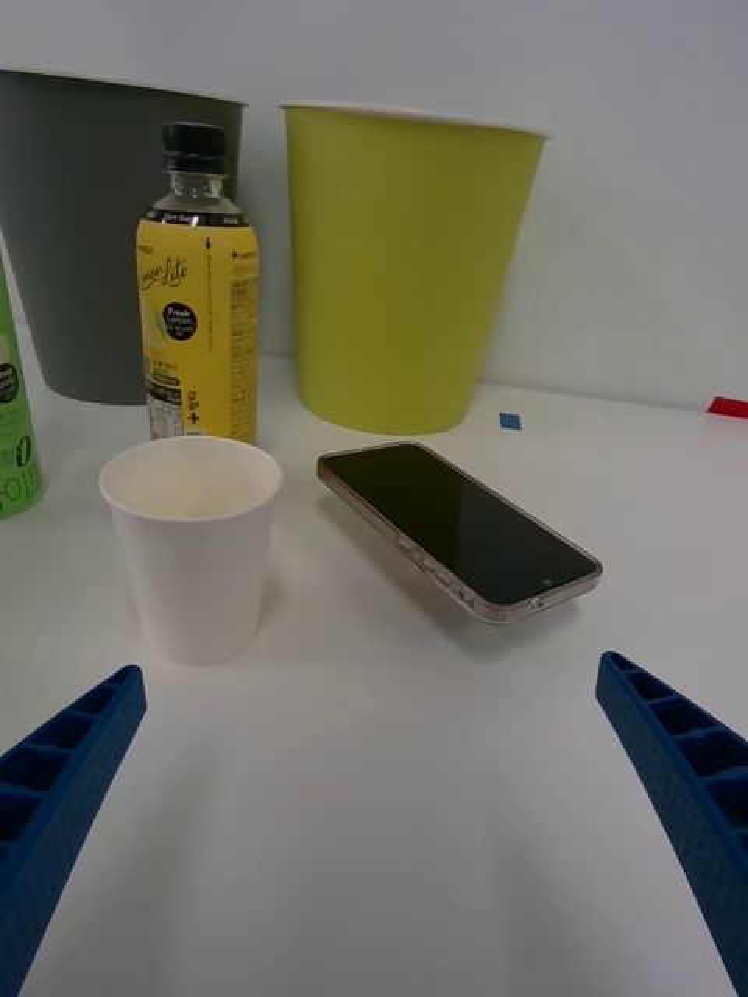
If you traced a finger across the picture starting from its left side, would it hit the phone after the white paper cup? Yes.
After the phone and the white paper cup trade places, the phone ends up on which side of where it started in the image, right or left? Left.
